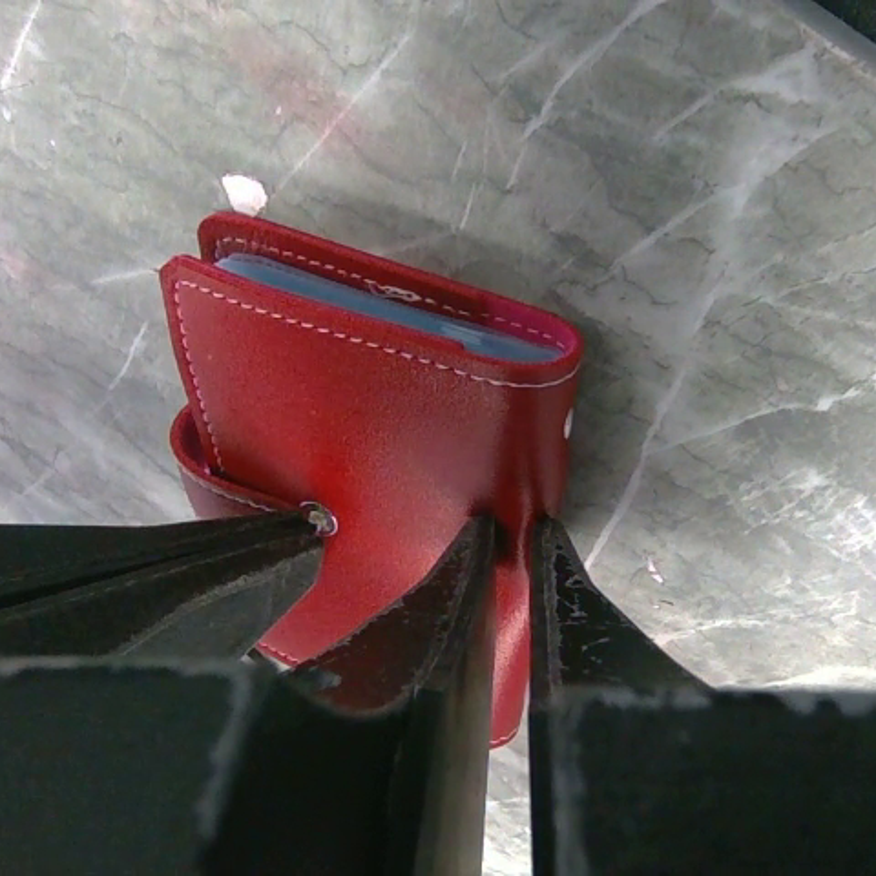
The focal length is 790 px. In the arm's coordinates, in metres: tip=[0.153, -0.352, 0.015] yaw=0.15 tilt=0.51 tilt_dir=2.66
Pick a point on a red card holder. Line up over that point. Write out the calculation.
Red card holder: at (347, 415)
Going straight down, the gripper lands at: (539, 510)
Error right in the image ~ -0.028 m
Error up in the image ~ 0.024 m
Image right, in the arm's axes = (cos(yaw), sin(yaw)) = (cos(0.15), sin(0.15)) = (0.989, 0.149)
Image up, in the arm's axes = (-sin(yaw), cos(yaw)) = (-0.149, 0.989)
Move = error right * image right + error up * image up = -0.028 * (0.989, 0.149) + 0.024 * (-0.149, 0.989) = (-0.031, 0.020) m
Target = tip + move = (0.153, -0.352) + (-0.031, 0.020) = (0.122, -0.332) m
Distance to move = sqrt((-0.031)**2 + 0.020**2) = 0.037 m
Already lined up (within 0.02 m)? 0.037 >= 0.02, so no
